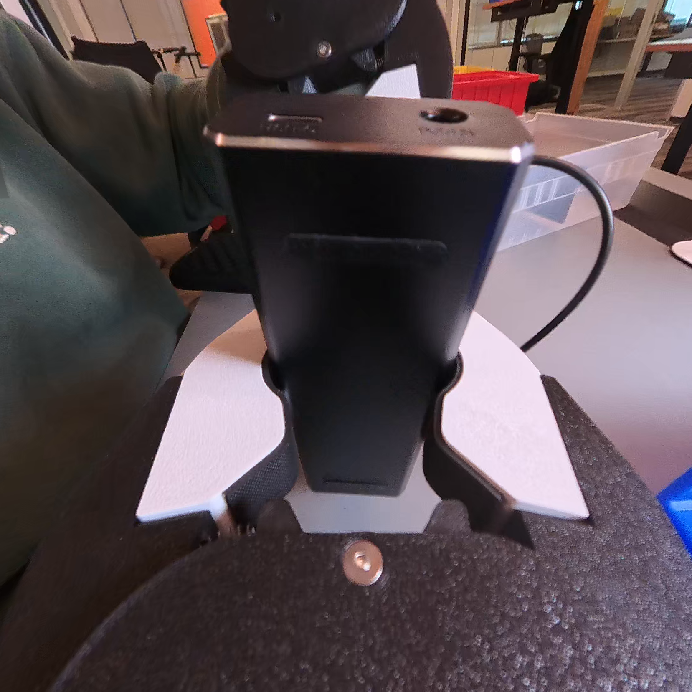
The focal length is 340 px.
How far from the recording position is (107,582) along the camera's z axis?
0.06 meters

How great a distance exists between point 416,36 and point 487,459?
147 mm

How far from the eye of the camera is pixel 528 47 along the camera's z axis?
12.318 feet

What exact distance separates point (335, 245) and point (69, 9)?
294.26 inches

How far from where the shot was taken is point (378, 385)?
0.09 metres

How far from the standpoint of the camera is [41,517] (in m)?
0.19

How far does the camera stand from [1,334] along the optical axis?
208 millimetres

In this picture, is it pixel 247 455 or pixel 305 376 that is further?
pixel 305 376

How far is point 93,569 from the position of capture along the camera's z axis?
0.06 m

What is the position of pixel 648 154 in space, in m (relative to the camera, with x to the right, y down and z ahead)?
(0.395, -0.250, 0.403)

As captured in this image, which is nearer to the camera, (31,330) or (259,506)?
(259,506)

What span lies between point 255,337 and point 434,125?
3.03 inches

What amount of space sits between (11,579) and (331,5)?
11.41 inches

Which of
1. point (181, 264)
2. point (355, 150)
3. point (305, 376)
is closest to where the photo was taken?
point (355, 150)

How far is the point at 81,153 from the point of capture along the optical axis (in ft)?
1.00

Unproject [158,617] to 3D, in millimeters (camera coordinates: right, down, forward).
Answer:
(-24, 35, 48)

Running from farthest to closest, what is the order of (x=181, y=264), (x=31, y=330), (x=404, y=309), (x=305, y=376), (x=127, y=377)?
(x=181, y=264)
(x=127, y=377)
(x=31, y=330)
(x=305, y=376)
(x=404, y=309)

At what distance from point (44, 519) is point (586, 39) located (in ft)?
14.41

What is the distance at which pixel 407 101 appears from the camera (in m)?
0.06

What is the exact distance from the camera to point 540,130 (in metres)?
0.54

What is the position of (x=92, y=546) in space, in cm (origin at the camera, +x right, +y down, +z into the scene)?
(-4.1, 3.2, 5.9)

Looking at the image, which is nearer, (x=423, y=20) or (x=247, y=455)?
(x=247, y=455)

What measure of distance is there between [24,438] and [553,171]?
1.637 ft
